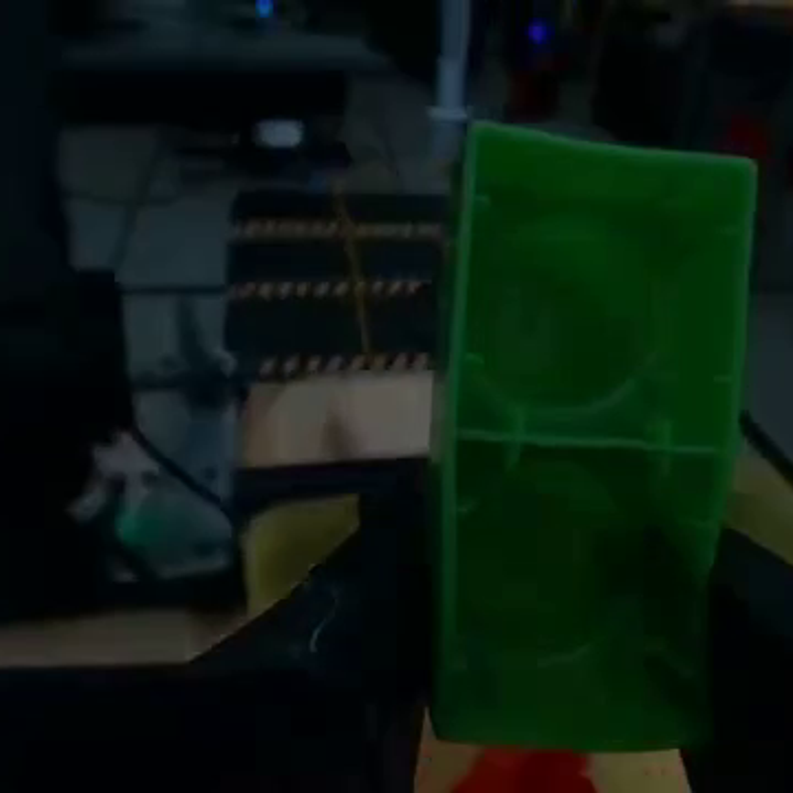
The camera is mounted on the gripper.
The green studded brick @ column 589, row 430 has a width of 31 mm.
In real life, the green studded brick @ column 589, row 430 is about 62 mm long.
Along the camera's viewing axis, the green studded brick @ column 589, row 430 is 72 mm out.
